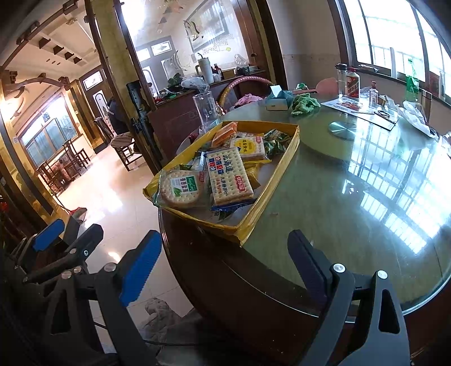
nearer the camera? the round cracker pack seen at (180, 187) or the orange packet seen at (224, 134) the round cracker pack
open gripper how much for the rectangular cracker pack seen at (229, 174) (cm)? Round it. 6 cm
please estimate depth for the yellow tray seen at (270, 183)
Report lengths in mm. 250 mm
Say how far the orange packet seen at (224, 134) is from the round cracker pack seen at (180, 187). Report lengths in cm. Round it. 16 cm
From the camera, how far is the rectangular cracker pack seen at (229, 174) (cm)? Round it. 26 cm
